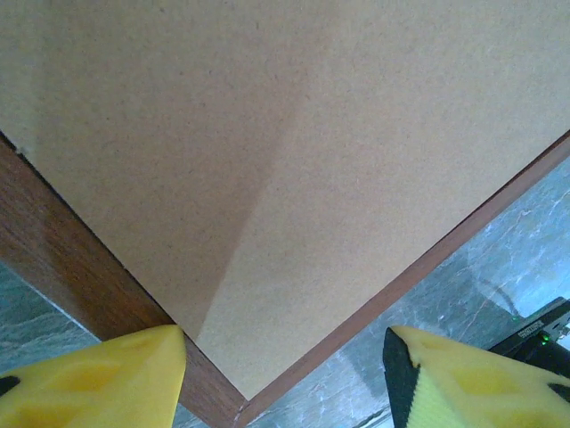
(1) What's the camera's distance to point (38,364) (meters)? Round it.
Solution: 0.07
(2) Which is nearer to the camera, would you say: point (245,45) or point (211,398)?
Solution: point (245,45)
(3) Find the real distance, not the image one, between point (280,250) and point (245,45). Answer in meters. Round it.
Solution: 0.06
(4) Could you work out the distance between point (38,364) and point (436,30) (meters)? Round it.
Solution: 0.13
